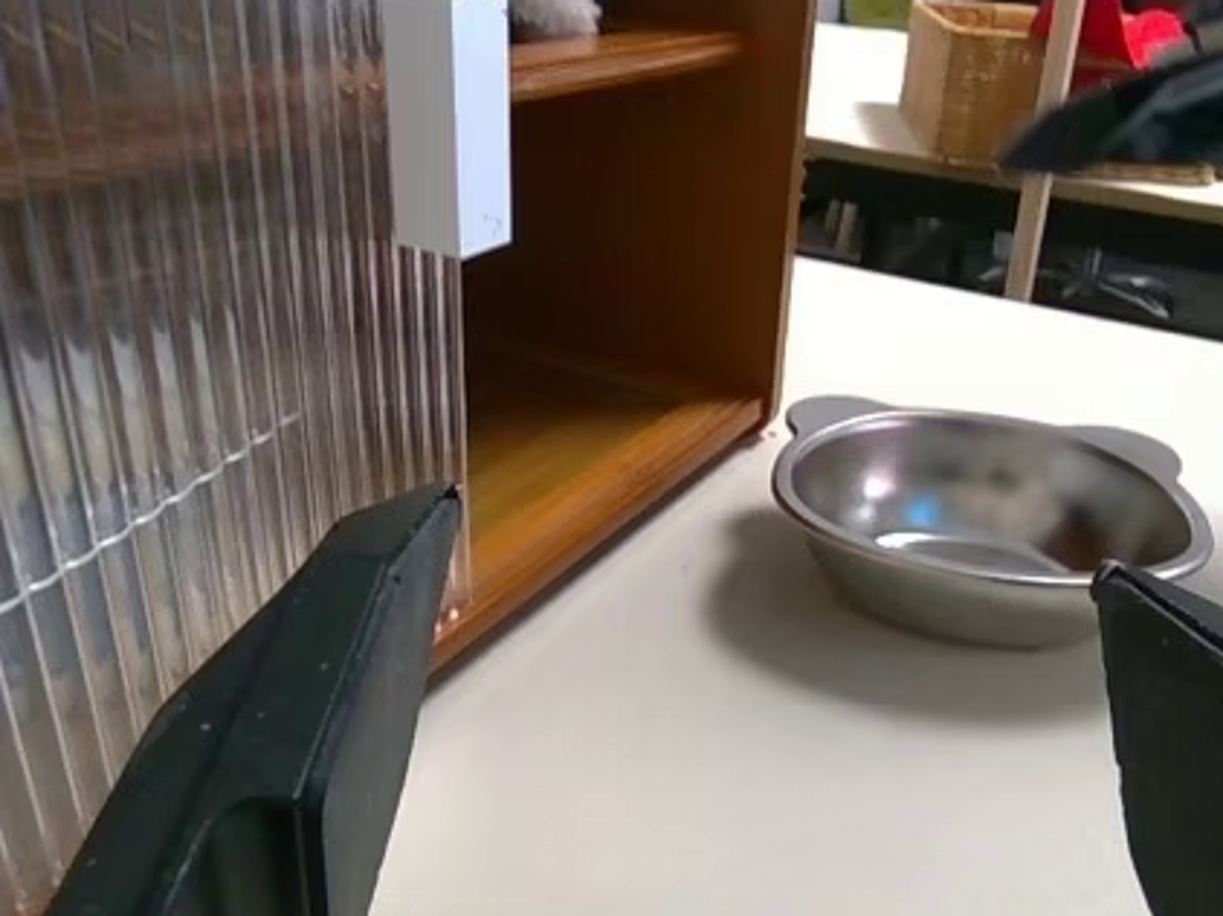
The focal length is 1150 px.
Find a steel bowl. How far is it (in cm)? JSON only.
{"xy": [963, 529], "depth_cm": 42.7}
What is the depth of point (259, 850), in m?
0.069
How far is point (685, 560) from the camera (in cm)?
41.3
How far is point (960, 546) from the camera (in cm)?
42.4
